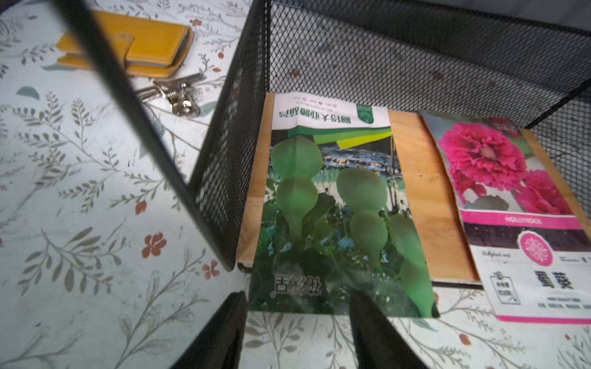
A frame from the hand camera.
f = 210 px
How far are the tips of the gripper jaws from the yellow wallet? Reply in plain English.
The gap between the jaw tips and the yellow wallet is about 257 millimetres.
Relative to my gripper, is the metal key clip on the left or the right? Reply in plain English.
The metal key clip is positioned to the gripper's left.
In gripper-forward terms, how far away is the metal key clip from the tips? Reply in plain English.
The remaining forward travel before the fingers are even with the metal key clip is 163 millimetres.
